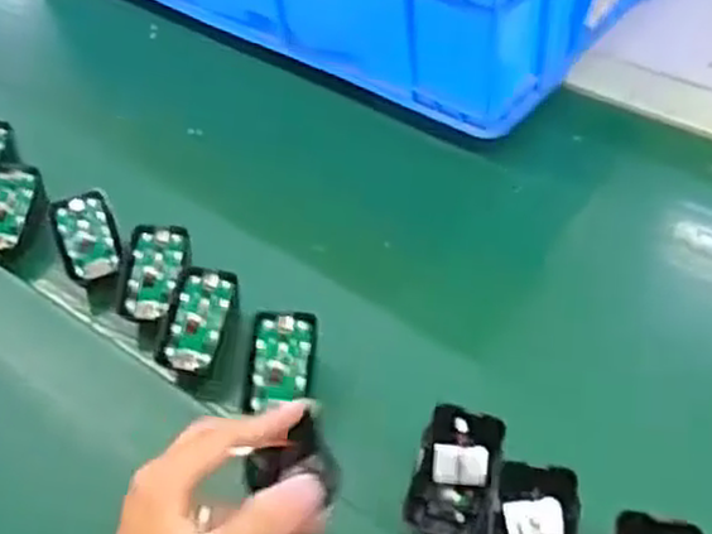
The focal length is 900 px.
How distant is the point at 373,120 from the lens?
2.544 feet

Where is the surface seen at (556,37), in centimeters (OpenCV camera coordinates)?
(15.9, -18.3, 70.9)

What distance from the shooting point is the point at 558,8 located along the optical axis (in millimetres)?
683

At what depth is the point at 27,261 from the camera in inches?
26.65

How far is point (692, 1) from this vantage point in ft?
2.68

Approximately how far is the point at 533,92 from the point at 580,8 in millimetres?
76

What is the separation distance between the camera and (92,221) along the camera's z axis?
2.144ft

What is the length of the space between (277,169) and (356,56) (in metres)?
0.12

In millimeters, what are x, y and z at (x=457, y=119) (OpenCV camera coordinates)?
(80, -117, 707)

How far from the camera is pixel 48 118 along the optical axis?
30.20 inches

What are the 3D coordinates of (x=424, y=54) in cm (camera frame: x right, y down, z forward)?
(5.3, -16.4, 68.6)

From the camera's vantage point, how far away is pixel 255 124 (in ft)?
2.57

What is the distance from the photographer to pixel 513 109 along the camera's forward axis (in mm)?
725

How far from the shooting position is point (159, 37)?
0.87 meters

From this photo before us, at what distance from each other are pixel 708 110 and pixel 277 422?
483 mm
